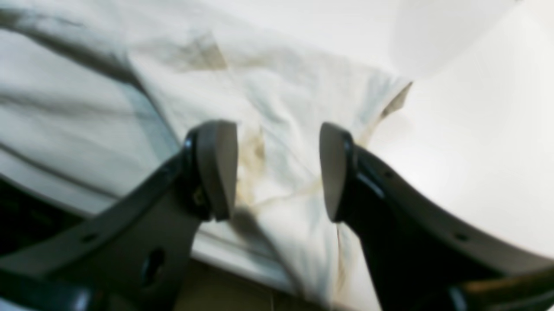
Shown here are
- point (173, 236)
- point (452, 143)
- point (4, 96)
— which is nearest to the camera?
point (173, 236)

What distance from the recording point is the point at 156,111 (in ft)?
0.759

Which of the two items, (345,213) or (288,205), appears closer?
(345,213)

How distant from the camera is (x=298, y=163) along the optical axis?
24.0cm

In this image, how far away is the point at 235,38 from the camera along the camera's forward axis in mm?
253

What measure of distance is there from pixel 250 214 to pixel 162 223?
15.8 centimetres

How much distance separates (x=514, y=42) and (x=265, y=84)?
1.161 feet

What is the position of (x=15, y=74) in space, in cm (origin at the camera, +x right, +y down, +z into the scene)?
(-24.4, -7.6, 21.6)

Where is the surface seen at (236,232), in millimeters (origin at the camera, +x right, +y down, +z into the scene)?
(-40, 73, 226)

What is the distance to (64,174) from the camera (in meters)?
0.214

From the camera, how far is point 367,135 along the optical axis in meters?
0.251

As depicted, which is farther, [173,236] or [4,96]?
[4,96]

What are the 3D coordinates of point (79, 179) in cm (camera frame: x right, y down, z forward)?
(-18.1, 2.1, 21.5)

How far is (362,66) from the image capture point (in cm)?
25.5

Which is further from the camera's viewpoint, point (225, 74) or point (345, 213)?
point (225, 74)

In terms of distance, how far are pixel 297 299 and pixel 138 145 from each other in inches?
8.31

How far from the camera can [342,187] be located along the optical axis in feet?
0.287

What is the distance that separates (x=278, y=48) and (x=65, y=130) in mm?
222

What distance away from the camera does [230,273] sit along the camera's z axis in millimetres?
223

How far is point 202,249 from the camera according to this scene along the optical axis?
22.2cm

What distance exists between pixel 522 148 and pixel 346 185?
13.90 inches

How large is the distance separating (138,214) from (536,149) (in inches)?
17.24

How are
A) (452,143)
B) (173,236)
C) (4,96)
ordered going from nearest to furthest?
(173,236) < (4,96) < (452,143)
